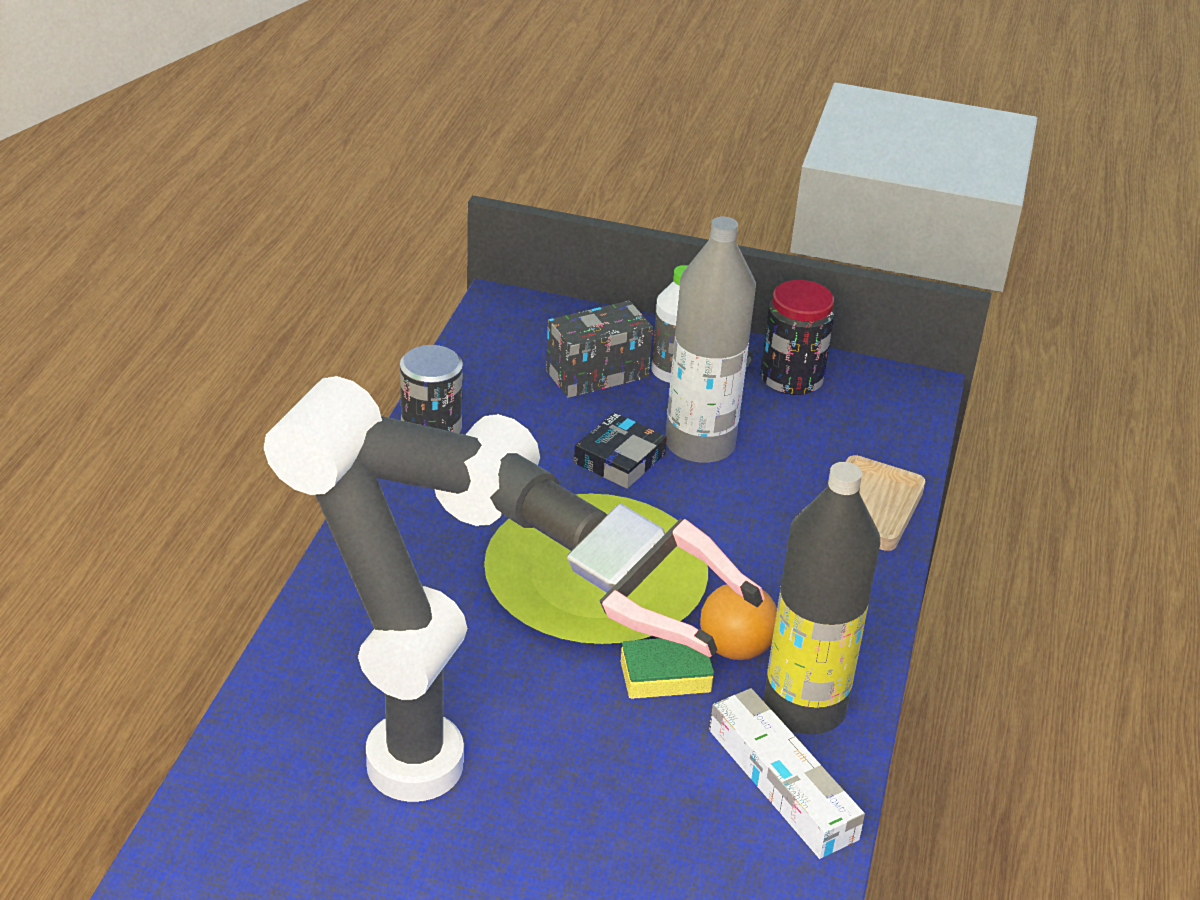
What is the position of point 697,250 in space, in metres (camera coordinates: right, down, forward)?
(0.128, -0.262, 2.360)

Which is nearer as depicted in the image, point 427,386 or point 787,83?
point 427,386

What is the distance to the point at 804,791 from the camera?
5.668 feet

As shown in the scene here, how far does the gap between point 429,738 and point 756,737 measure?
32.4cm

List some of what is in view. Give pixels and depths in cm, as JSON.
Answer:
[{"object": "bottle", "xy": [710, 348], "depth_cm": 208.2}]

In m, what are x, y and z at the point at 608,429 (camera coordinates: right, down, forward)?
(0.010, -0.025, 2.179)

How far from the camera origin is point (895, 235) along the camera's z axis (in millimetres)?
3641

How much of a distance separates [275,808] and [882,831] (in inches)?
42.78

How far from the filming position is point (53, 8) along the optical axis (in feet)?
12.799

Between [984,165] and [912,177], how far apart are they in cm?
16.9

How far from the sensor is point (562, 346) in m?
2.248

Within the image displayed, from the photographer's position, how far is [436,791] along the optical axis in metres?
1.739

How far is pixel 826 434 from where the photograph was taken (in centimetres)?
224.4

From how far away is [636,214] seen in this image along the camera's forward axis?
3.823m

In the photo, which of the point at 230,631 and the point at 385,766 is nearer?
the point at 385,766

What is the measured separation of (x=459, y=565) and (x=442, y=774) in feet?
1.111

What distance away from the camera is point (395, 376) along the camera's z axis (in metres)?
3.317

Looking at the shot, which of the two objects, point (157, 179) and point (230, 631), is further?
point (157, 179)
